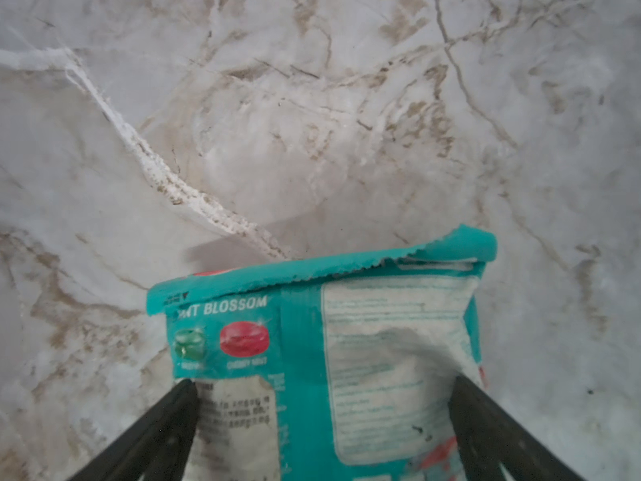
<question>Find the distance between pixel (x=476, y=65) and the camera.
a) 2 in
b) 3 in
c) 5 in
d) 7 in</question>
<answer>c) 5 in</answer>
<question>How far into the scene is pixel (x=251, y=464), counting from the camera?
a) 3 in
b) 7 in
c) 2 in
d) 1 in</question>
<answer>a) 3 in</answer>
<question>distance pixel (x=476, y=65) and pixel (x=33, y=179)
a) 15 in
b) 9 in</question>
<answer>b) 9 in</answer>
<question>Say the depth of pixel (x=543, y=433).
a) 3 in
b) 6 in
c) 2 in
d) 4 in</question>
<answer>d) 4 in</answer>
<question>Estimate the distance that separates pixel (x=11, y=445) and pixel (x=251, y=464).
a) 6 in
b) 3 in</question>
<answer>a) 6 in</answer>
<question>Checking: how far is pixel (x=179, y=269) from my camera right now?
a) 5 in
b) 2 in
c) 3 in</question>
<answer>a) 5 in</answer>
